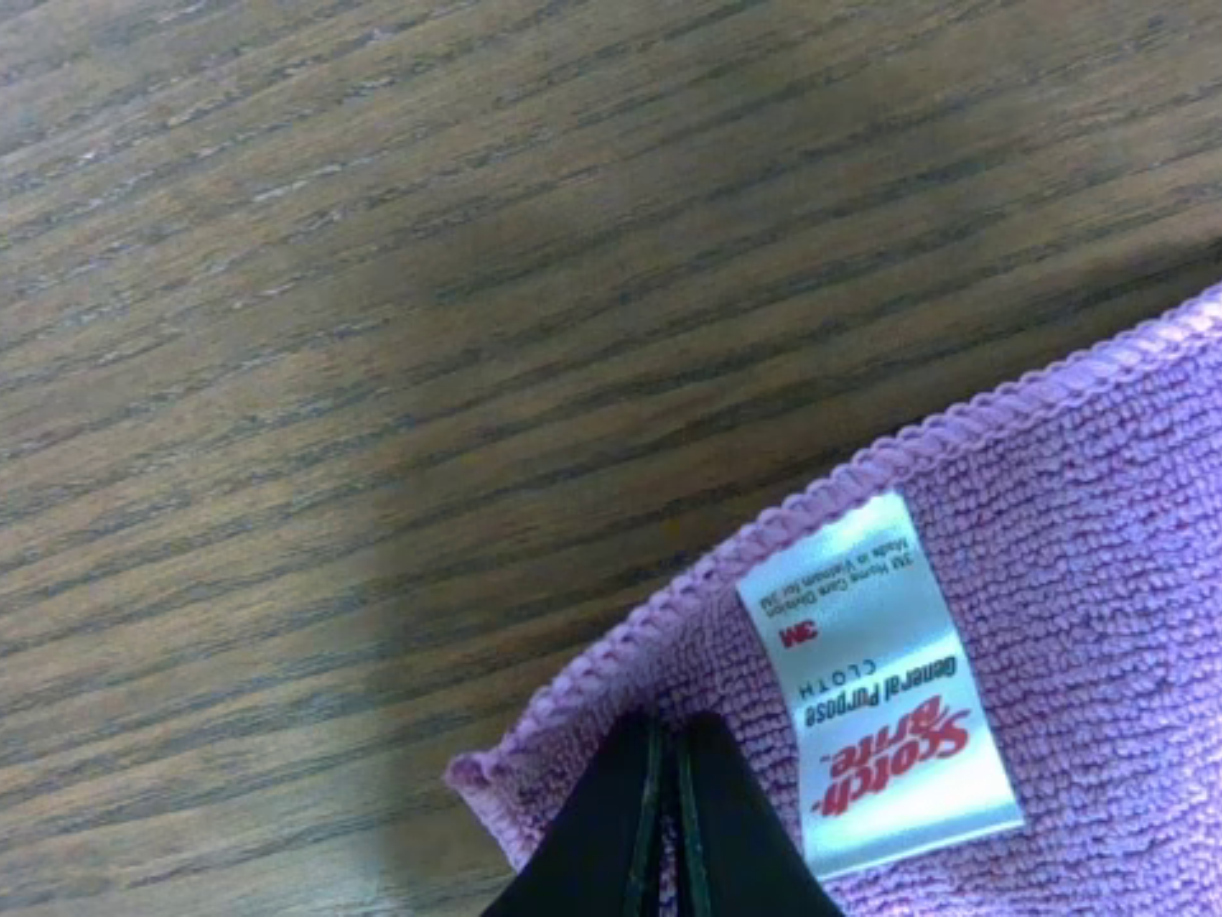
Prompt: What would you say the width of the small white tag is? Answer in a sentence.
Response: In reality, the small white tag is 2.0 centimeters wide.

Prompt: Work out how long the small white tag is. Answer in a sentence.
Response: The overall length of the small white tag works out to 3.7 centimeters.

Prompt: Find the depth of the purple cloth. Answer in a sentence.
Response: In this image, the depth of the purple cloth is roughly 8.9 centimeters.

Prompt: Tell me the distance from the viewpoint to the small white tag. Answer in a sentence.
Response: The depth of the small white tag is 9.3 centimeters.

